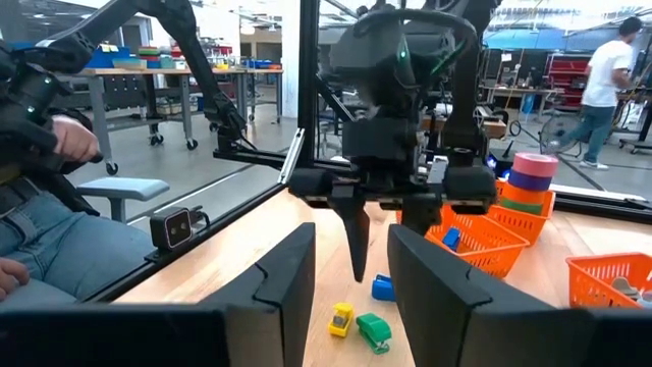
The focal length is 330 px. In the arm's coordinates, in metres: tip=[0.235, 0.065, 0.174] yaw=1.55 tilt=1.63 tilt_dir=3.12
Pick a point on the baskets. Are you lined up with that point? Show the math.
Baskets: pixel (479, 237)
Where the gripper would land, going straight down: below the image
Gap right in the image ~ 0.219 m
Gap up in the image ~ 0.341 m
Image right, in the arm's axes = (cos(yaw), sin(yaw)) = (cos(1.55), sin(1.55)) = (0.021, 1.000)
Image up, in the arm's axes = (-sin(yaw), cos(yaw)) = (-1.000, 0.021)
Move = gap right * image right + gap up * image up = 0.219 * (0.021, 1.000) + 0.341 * (-1.000, 0.021) = (-0.336, 0.226) m
Goal = tip + move = (0.235, 0.065) + (-0.336, 0.226) = (-0.101, 0.291) m
Distance to move = sqrt((-0.336)**2 + 0.226**2) = 0.405 m
Lined up (within 0.02 m)? 0.405 >= 0.02, so no
